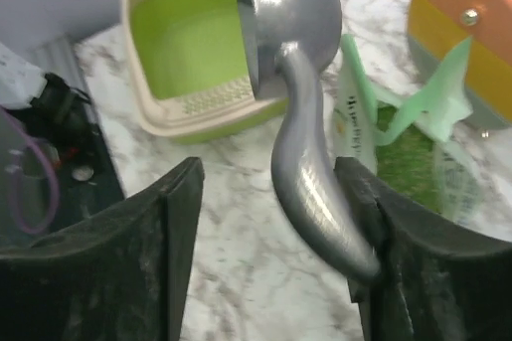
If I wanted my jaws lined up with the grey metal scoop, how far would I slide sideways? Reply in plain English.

0.4 in to the right, roughly.

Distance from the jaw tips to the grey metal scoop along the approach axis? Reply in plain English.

About 2.1 in.

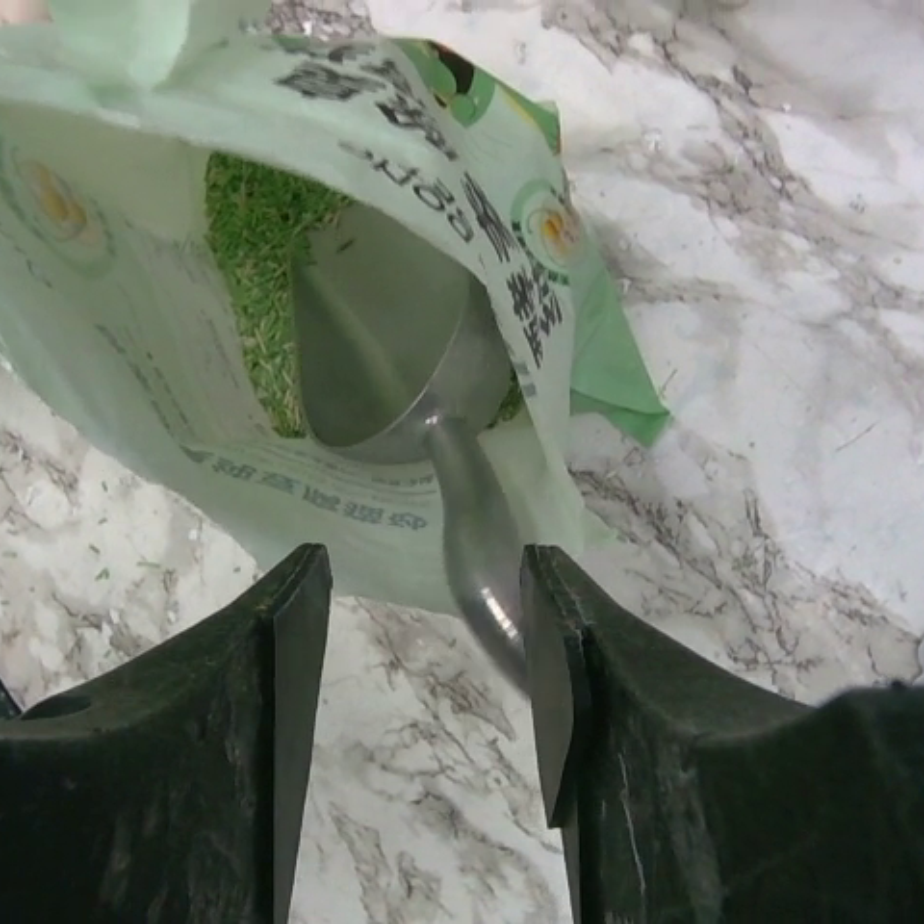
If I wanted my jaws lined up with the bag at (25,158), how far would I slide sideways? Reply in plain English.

4.4 in to the left, roughly.

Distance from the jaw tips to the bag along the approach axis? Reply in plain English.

About 4.6 in.

